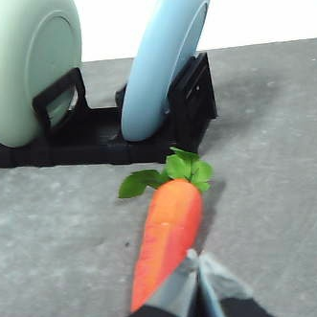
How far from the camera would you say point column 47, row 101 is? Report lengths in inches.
19.2 in

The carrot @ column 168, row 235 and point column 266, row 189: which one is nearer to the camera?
the carrot @ column 168, row 235

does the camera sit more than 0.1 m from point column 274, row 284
yes

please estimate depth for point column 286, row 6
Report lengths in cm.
70.7 cm

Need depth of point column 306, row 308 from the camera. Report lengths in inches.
10.0 in

